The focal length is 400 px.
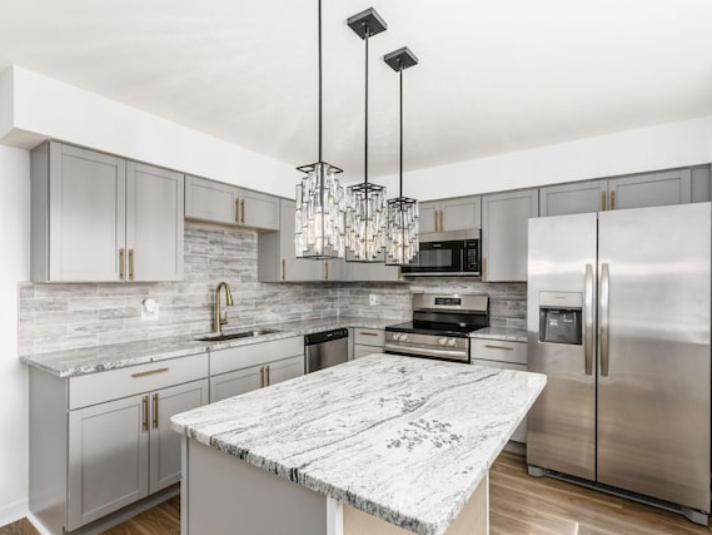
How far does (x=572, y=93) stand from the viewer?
2.31m

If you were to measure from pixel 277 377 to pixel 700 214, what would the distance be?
3.02 metres

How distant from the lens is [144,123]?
2642mm

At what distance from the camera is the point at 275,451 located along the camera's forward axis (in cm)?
117

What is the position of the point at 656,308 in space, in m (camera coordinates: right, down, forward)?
(1.80, 0.25, 2.36)

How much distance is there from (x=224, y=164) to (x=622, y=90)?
272 cm

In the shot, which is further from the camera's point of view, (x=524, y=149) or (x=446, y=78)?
(x=524, y=149)

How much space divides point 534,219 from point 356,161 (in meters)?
1.65

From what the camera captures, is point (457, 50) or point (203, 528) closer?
point (203, 528)

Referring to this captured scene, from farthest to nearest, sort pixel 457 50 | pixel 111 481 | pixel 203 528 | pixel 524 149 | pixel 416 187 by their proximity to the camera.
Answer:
pixel 416 187, pixel 524 149, pixel 111 481, pixel 457 50, pixel 203 528

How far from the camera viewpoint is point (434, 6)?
161 cm

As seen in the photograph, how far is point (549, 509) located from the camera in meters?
2.38

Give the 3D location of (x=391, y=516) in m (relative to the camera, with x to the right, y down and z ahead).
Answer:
(0.08, 0.55, 0.88)

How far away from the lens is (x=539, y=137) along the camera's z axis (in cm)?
301

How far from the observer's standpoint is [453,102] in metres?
2.45

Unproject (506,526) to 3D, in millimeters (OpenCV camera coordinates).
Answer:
(838, 1442, 2214)

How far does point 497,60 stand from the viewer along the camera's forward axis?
1984mm

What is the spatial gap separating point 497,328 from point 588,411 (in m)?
1.09

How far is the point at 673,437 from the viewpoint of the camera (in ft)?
7.58

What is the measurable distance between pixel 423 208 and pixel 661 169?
187cm

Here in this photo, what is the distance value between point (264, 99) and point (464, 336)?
2.30 metres

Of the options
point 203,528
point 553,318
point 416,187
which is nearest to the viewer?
point 203,528
